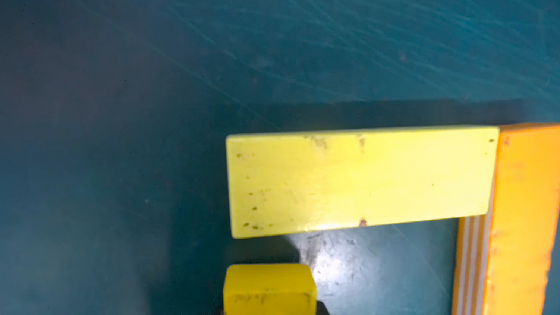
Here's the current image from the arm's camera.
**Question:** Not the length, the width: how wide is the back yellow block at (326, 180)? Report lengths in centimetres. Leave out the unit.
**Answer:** 2.9

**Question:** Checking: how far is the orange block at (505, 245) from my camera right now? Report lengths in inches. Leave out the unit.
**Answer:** 3.6

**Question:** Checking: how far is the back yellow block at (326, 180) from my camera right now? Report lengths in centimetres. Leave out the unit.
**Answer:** 7.8

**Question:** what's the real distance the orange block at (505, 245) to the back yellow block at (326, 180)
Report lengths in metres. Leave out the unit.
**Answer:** 0.072

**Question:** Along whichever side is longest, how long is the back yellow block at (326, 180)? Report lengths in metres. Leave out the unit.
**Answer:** 0.088

